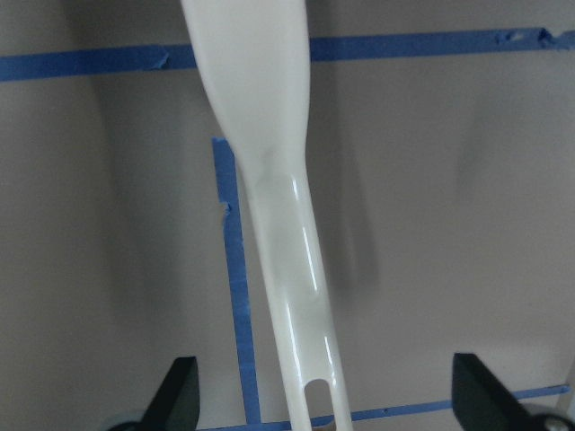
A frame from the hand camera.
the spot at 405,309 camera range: 26 centimeters
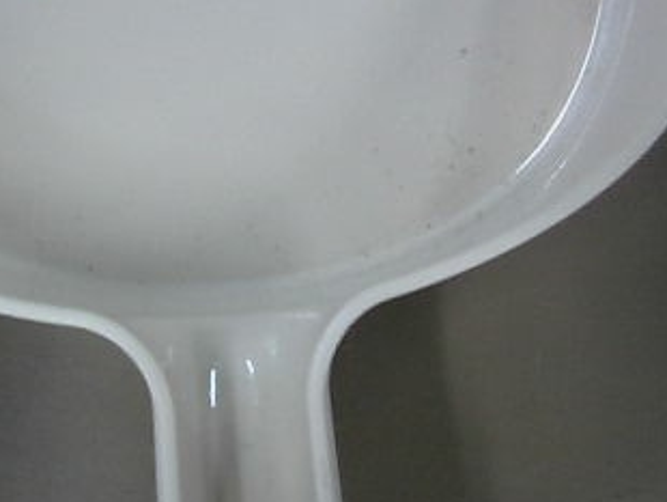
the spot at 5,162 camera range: 23 centimeters
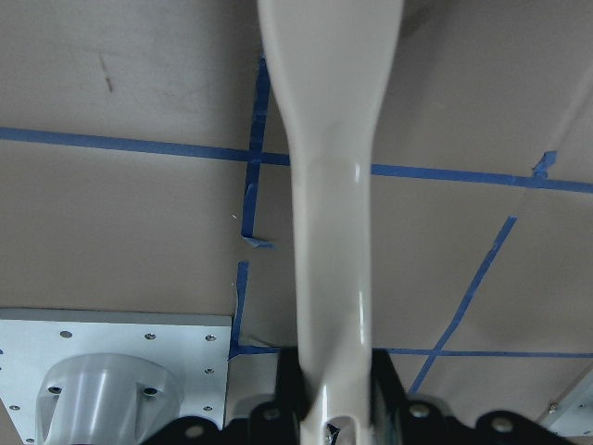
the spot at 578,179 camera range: 37 centimeters
